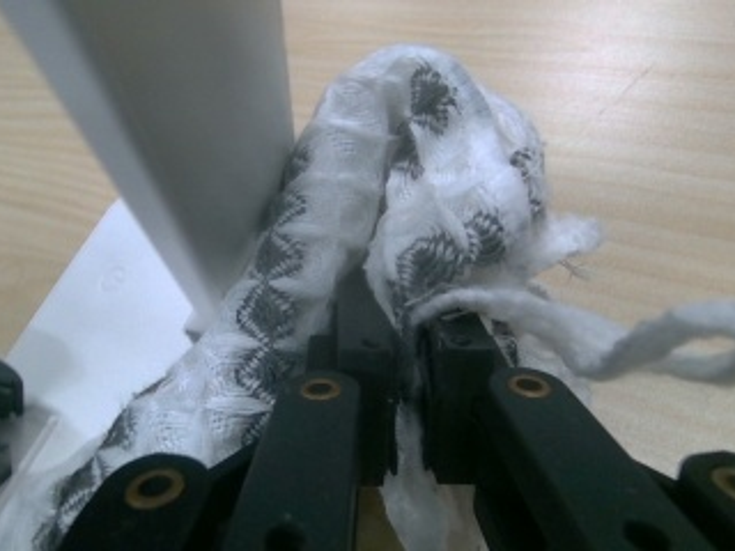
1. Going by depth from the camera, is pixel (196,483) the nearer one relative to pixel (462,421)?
yes
